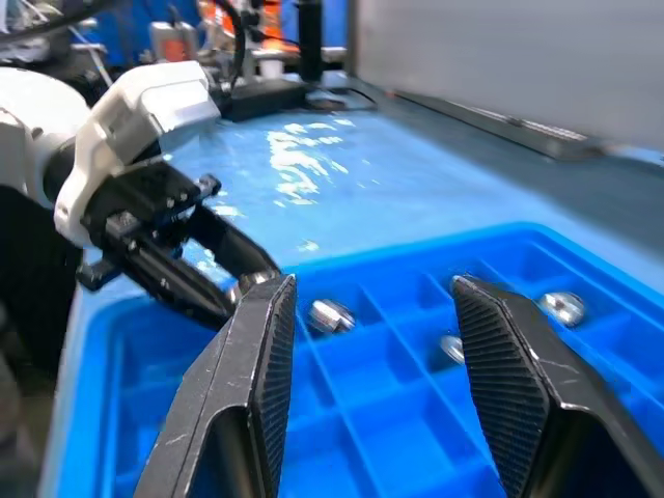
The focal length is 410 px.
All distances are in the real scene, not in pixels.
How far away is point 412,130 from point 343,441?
2.213 feet

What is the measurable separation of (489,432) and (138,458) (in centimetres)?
18.1

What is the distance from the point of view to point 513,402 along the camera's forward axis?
7.1cm

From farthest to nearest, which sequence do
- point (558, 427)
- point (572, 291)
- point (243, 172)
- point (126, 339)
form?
point (243, 172) > point (572, 291) > point (126, 339) > point (558, 427)

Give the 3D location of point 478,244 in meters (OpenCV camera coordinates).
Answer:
(0.117, -0.006, 0.310)

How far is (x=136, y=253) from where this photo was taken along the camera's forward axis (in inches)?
7.96

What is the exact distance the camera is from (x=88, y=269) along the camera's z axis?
0.213 metres

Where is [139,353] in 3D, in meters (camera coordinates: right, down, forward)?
(-0.110, 0.060, 0.244)

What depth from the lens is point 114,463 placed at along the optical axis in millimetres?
173

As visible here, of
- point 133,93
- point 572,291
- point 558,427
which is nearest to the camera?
point 558,427

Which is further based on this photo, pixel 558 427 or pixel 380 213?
pixel 380 213

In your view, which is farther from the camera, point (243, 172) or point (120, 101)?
point (243, 172)

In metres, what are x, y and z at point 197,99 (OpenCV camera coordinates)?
(-0.061, -0.074, 0.197)

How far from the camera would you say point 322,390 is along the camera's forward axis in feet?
0.752

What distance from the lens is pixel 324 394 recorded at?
22.7cm

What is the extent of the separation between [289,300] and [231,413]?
35 millimetres

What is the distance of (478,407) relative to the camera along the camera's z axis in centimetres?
8.7

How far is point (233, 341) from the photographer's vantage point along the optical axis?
0.073 meters

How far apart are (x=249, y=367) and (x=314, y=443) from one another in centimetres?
16.3

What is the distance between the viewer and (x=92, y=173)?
207 mm

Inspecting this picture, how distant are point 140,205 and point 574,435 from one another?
202 millimetres
